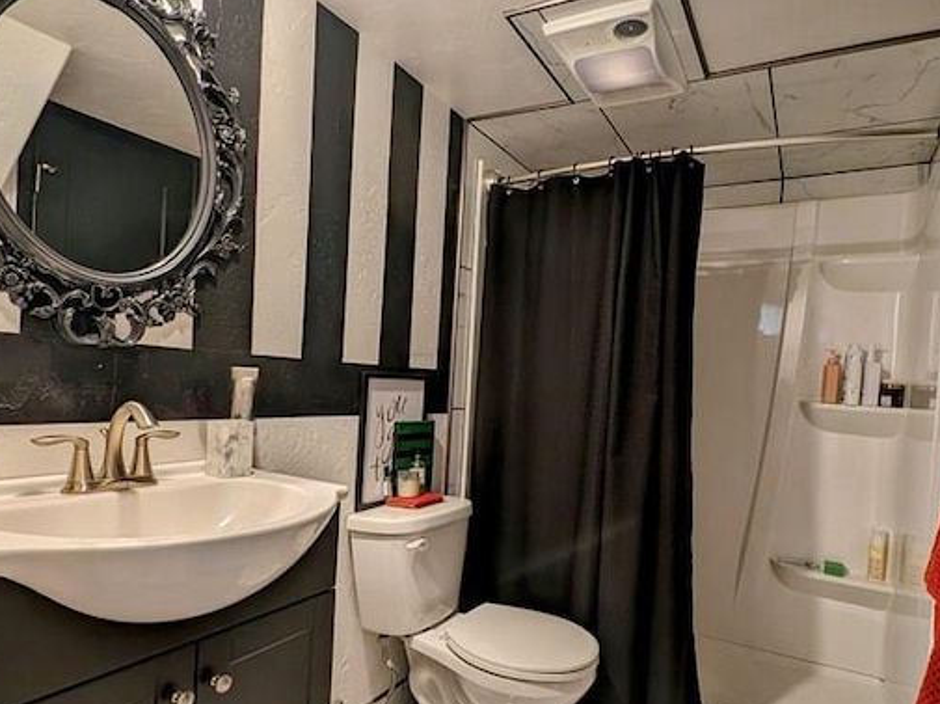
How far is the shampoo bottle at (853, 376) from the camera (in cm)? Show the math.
Edges: (857, 345), (849, 406)
Real size ≈ 24.3 cm
Size in the image = √((857 - 849)² + (406 - 345)²) = 62 px
Focal length ≈ 590 px
Depth = focal length · real size / size in the image = 590 · 24.3 / 62 = 231.2 cm
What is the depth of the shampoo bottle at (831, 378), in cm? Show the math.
Edges: (833, 350), (830, 405)
Real size ≈ 21.9 cm
Size in the image = √((833 - 830)² + (405 - 350)²) = 55 px
Depth = focal length · real size / size in the image = 590 · 21.9 / 55 = 234.9 cm
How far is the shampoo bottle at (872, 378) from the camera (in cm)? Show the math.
Edges: (875, 349), (869, 408)
Real size ≈ 22.8 cm
Size in the image = √((875 - 869)² + (408 - 349)²) = 59 px
Depth = focal length · real size / size in the image = 590 · 22.8 / 59 = 228.0 cm
